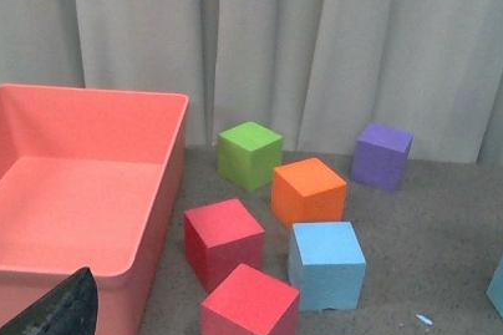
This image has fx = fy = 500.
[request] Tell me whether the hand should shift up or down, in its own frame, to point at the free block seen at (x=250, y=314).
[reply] down
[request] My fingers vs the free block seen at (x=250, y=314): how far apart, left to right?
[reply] 1.1cm to the left
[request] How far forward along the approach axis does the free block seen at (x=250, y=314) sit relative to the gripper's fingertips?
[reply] 21.3cm
